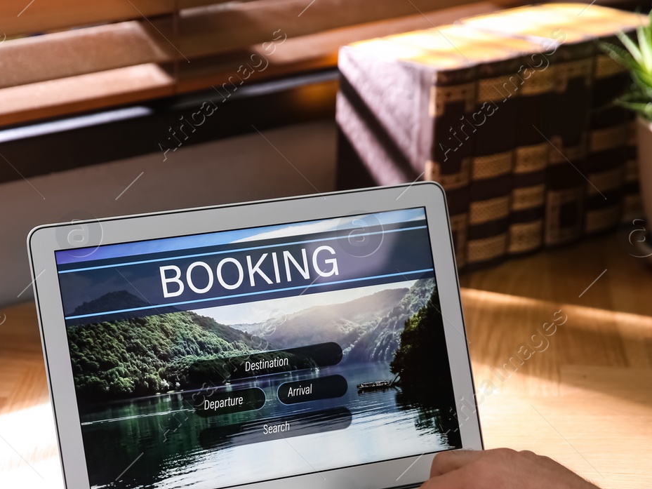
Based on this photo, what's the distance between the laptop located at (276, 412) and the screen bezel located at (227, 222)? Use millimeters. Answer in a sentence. I get 152 millimetres.
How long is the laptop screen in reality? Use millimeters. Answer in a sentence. I'd say 284 millimetres.
